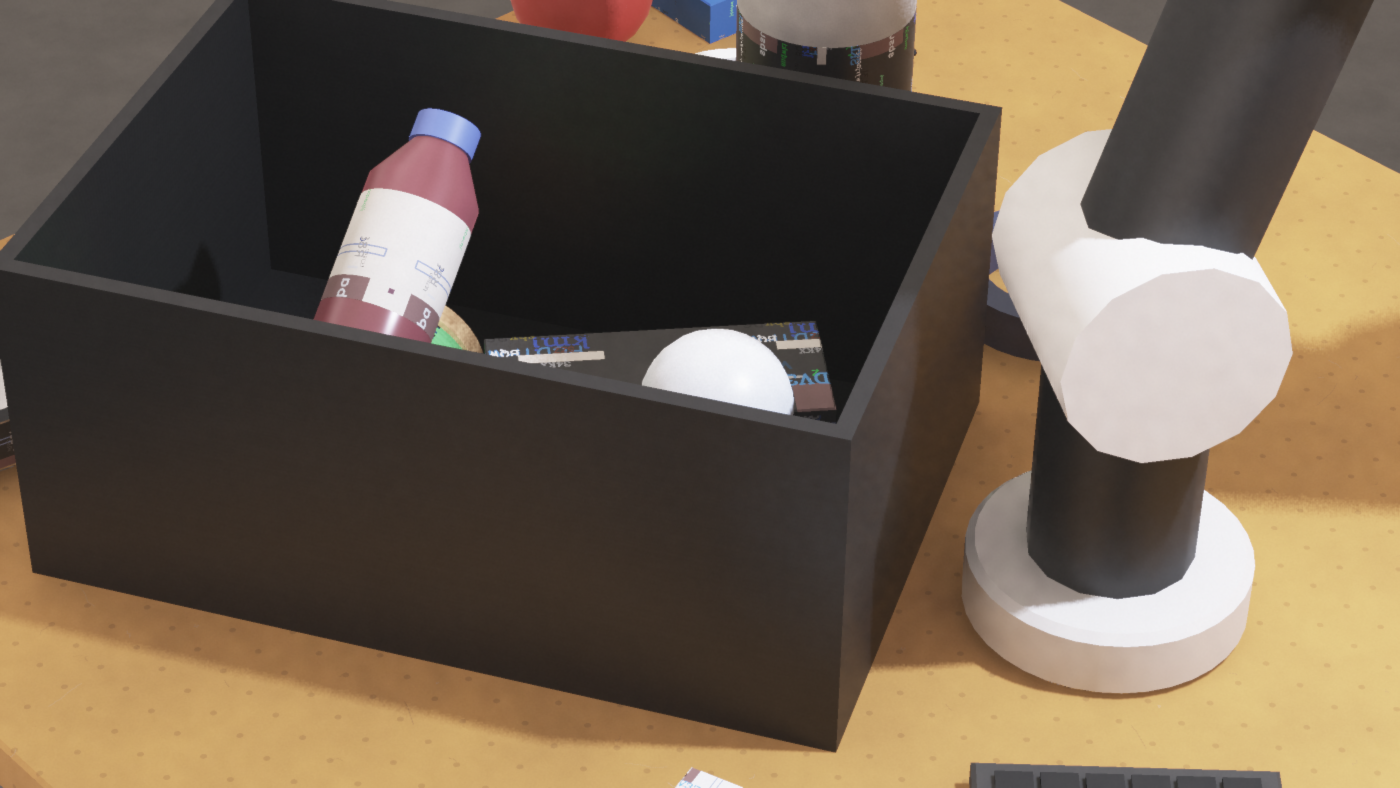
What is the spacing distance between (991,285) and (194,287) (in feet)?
1.294

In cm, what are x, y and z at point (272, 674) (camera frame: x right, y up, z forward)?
(-18.8, -12.3, 142.3)

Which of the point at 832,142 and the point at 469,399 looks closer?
the point at 469,399

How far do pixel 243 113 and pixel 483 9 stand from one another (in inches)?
81.75

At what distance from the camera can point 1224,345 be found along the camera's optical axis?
131.8 cm

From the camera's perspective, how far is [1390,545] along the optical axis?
150.0 centimetres

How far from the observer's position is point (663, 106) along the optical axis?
1.528 metres

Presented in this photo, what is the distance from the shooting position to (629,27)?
181.1 centimetres

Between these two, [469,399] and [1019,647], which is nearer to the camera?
[469,399]

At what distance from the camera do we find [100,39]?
358.4cm

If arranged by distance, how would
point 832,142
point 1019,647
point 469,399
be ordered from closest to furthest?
point 469,399 < point 1019,647 < point 832,142

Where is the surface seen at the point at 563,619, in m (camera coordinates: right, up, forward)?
(-0.059, -0.097, 1.390)

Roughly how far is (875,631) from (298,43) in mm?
414

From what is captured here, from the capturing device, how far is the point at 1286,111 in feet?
4.180

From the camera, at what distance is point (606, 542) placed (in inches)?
53.38

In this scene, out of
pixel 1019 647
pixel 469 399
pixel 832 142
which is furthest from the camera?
pixel 832 142

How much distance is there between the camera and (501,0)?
3.660 meters

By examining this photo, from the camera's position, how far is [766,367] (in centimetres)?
137.3

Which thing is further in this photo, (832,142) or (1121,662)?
(832,142)

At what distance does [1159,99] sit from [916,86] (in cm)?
53.4

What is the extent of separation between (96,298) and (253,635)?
17.7cm

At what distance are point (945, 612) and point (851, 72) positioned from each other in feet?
0.902

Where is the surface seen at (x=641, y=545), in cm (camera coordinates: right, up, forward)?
(-2.4, -6.3, 135.1)
